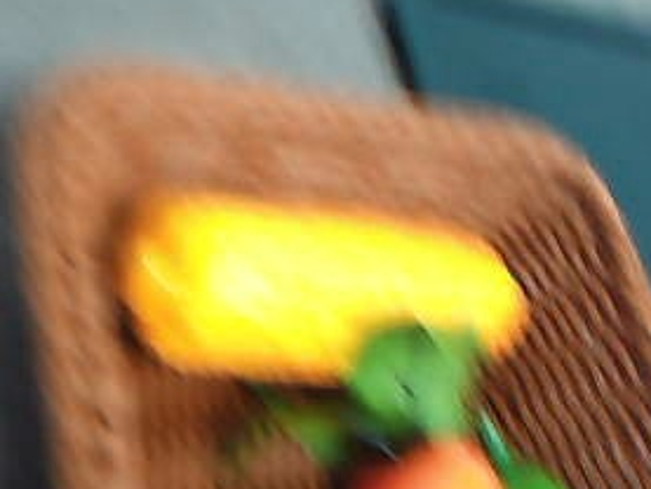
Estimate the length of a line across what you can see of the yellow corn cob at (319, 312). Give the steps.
Real span ~ 4.8 cm
Opposite edges: (311, 381), (332, 209)
Span in the image = sqrt((332 - 311)**2 + (381 - 209)**2) = 173 px
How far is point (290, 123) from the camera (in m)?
0.293
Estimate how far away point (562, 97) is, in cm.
46.6
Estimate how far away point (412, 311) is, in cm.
29.1
